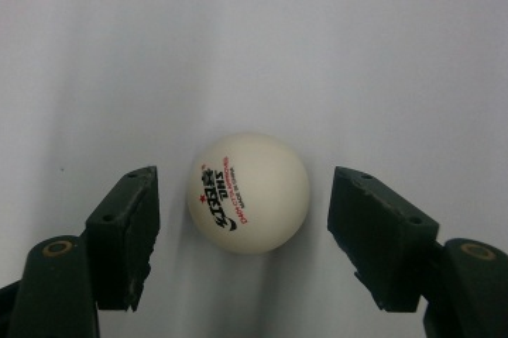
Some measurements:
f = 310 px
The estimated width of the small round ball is 0.036 m.
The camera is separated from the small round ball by 0.080 m.
